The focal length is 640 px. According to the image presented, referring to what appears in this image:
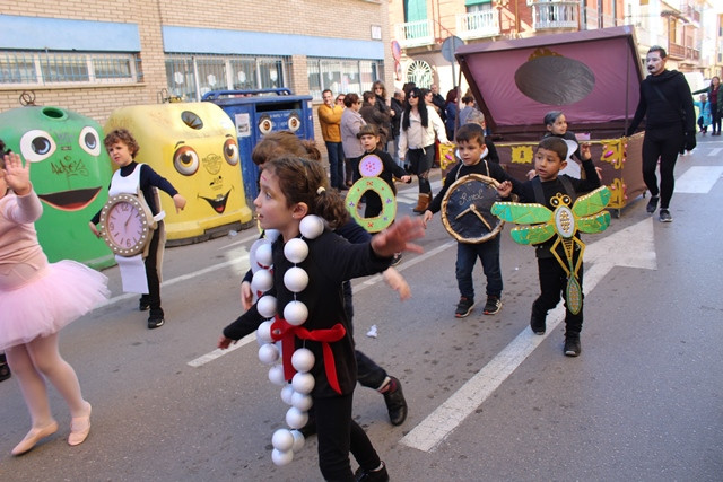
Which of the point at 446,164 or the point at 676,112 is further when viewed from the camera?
the point at 446,164

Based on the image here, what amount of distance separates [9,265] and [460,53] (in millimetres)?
7451

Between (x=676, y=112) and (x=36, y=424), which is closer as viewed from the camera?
(x=36, y=424)

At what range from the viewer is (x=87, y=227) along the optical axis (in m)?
7.51

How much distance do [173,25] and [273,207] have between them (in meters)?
12.4

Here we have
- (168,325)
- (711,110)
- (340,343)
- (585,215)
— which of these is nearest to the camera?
(340,343)

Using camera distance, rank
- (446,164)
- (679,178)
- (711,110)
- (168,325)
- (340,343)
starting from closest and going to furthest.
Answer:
(340,343) < (168,325) < (446,164) < (679,178) < (711,110)

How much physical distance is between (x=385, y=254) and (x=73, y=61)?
11272 mm

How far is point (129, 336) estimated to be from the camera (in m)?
5.32

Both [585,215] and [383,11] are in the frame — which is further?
[383,11]

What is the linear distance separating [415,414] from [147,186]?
10.2 feet

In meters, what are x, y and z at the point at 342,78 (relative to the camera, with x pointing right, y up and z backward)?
(-0.57, 4.98, -19.53)

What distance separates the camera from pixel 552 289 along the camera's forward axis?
4.36 meters

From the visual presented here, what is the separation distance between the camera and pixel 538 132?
10.1 meters

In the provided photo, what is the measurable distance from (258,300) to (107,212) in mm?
3053

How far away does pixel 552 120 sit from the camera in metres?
6.63

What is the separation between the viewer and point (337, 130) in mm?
12930

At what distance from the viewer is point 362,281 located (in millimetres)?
6449

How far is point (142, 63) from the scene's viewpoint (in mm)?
12812

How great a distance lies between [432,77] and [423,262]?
1167 inches

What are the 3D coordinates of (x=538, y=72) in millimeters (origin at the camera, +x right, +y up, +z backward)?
(2642, 2515, -9531)

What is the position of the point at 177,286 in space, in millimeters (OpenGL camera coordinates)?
(-1936, -477, -6727)

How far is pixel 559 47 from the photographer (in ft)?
29.2
